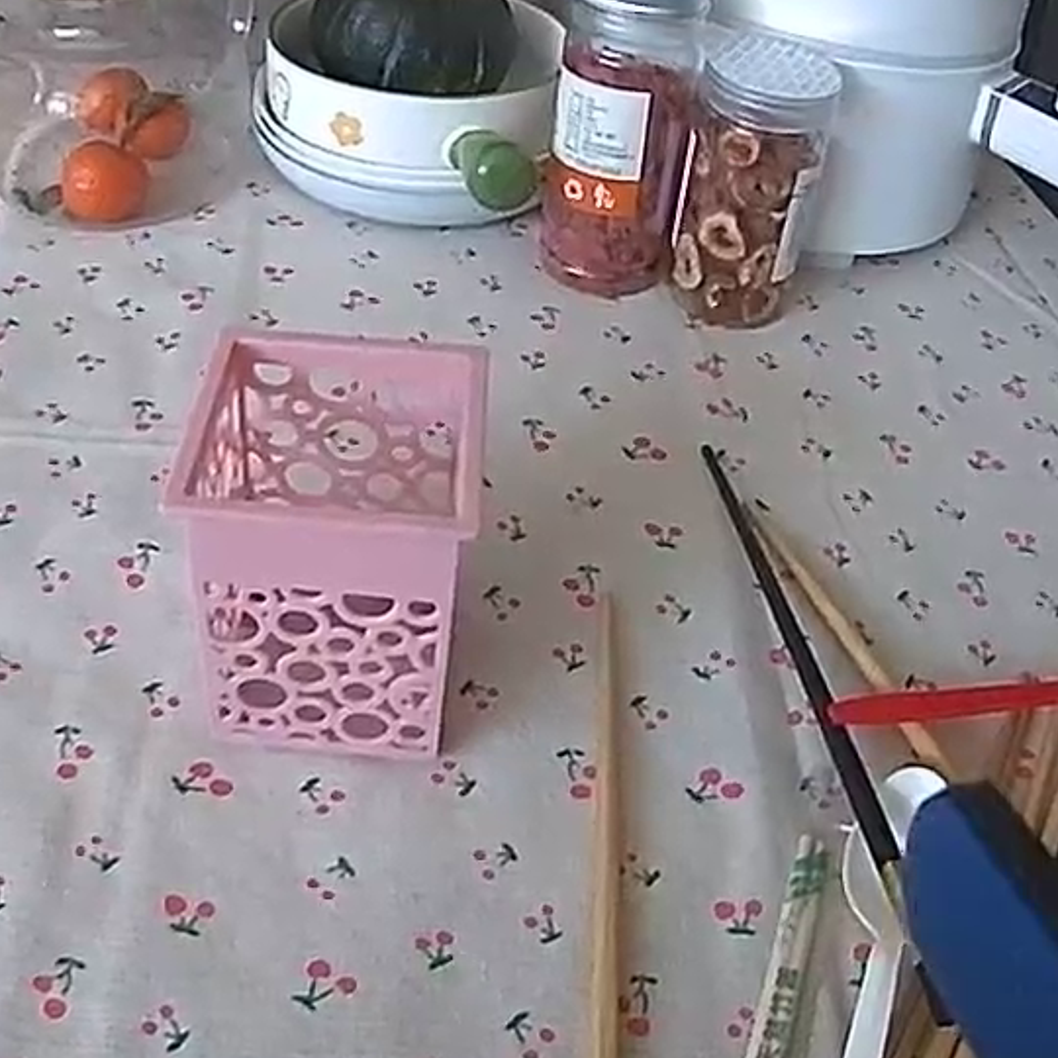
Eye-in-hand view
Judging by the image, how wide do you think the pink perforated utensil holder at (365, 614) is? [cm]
6.8 centimeters
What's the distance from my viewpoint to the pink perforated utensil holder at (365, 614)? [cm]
I'd say 30.9 centimeters.
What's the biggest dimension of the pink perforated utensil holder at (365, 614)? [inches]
I'd say 4.6 inches.
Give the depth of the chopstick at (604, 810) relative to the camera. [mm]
About 332 millimeters from the camera.
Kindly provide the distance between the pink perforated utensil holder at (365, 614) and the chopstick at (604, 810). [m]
Looks like 0.094 meters.
